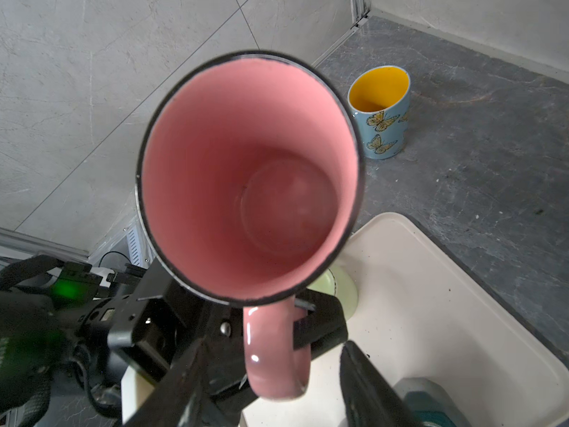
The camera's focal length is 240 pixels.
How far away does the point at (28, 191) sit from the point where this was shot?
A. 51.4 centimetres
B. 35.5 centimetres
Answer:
A
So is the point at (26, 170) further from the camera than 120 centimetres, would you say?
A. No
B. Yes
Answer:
A
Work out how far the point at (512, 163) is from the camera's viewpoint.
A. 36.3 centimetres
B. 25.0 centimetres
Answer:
A
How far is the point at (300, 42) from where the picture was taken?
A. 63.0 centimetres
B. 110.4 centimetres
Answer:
A
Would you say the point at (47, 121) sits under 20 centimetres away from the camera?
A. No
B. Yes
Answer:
A
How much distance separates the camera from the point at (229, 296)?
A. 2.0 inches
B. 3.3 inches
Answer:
B
